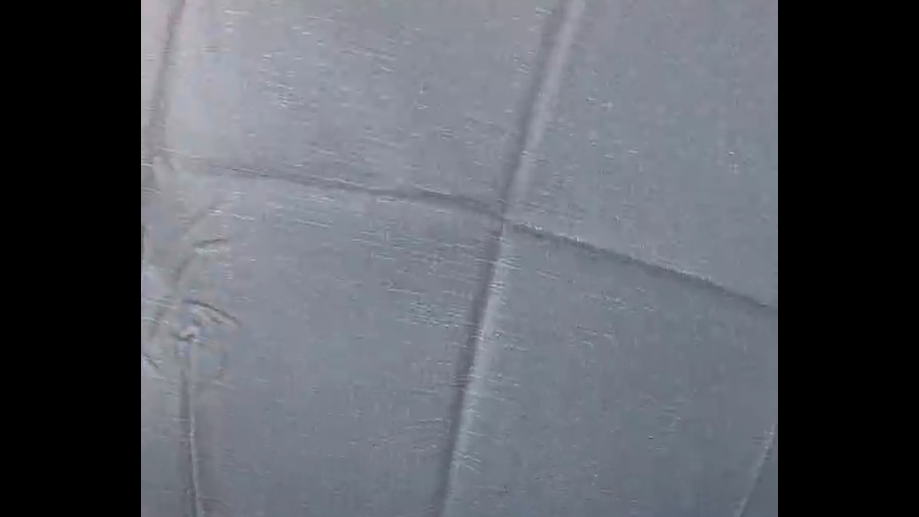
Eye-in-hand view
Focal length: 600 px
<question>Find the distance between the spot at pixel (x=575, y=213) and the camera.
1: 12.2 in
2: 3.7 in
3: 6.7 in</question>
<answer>1</answer>
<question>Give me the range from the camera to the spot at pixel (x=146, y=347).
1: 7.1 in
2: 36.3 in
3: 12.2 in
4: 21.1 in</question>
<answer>3</answer>
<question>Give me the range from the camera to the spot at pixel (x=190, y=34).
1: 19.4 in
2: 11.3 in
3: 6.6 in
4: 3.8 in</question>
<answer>2</answer>
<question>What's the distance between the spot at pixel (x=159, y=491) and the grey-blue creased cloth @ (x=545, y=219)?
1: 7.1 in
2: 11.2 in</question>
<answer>2</answer>
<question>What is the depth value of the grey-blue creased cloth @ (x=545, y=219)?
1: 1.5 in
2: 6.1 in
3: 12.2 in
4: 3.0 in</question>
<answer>3</answer>
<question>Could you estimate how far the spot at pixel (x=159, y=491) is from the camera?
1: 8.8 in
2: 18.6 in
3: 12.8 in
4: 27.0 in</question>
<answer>3</answer>
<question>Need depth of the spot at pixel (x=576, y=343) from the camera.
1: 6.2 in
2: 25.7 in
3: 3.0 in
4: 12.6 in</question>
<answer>4</answer>
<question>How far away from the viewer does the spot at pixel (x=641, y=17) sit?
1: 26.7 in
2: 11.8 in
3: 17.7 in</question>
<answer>2</answer>
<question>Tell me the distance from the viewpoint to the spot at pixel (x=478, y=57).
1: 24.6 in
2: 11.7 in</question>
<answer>2</answer>
